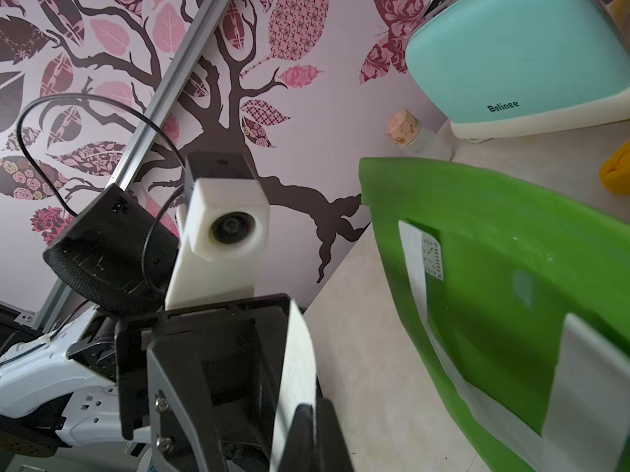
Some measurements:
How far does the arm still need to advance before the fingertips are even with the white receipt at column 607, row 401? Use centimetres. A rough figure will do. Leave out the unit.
1
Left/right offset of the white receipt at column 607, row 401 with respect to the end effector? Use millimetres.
right by 94
